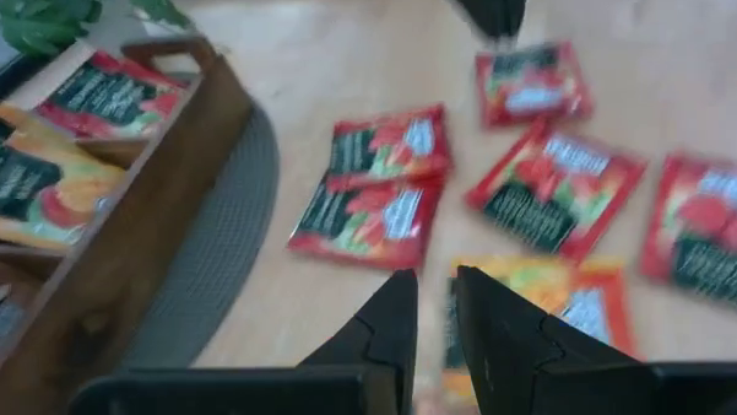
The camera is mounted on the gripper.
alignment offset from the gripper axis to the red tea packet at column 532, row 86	right: 76mm / up: 42mm
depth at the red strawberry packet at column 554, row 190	203mm
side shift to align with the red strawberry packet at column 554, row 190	right: 71mm
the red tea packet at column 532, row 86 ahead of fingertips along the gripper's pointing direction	166mm
